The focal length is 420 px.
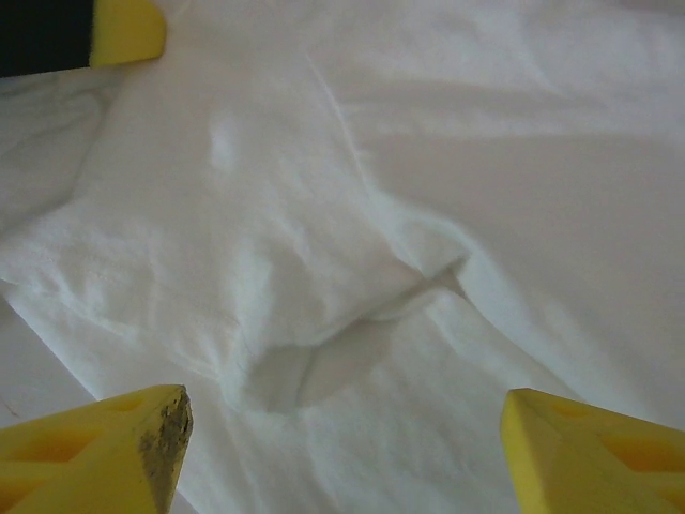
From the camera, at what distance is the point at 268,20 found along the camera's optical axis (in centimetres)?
18.0

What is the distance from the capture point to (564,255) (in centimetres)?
13.6

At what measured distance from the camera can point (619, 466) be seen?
0.201ft

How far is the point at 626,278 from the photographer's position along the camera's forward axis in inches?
5.11

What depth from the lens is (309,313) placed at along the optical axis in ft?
0.506

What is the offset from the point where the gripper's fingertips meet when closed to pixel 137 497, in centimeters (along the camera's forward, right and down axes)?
(-2.1, -3.7, 0.8)

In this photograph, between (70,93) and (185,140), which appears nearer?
(185,140)

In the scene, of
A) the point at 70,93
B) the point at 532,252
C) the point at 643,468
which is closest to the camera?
the point at 643,468

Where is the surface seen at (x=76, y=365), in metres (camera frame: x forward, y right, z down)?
(0.181, -0.115, 0.047)

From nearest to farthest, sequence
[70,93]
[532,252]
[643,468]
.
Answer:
[643,468], [532,252], [70,93]

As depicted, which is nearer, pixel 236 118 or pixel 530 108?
pixel 530 108

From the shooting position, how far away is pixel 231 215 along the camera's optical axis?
0.170 metres

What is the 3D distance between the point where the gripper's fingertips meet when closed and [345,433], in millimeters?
60

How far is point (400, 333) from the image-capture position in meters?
0.146

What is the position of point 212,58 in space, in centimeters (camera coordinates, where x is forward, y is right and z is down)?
(18.5, -5.7, -8.8)

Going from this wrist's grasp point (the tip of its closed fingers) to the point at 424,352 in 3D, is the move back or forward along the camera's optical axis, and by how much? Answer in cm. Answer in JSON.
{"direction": "forward", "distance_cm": 4.9}

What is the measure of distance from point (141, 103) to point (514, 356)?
0.189 meters

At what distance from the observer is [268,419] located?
0.154m

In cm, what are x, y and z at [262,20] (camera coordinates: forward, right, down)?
(18.1, -3.4, -10.2)

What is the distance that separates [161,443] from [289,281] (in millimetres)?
83

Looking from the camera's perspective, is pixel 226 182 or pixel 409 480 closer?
pixel 409 480

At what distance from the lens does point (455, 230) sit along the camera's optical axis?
0.146m

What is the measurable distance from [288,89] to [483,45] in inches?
3.02

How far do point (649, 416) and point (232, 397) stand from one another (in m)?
0.137

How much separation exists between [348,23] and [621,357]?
0.156 m

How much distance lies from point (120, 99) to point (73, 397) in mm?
137

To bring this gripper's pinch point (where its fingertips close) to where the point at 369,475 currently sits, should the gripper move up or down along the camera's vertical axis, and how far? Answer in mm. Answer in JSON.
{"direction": "down", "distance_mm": 41}
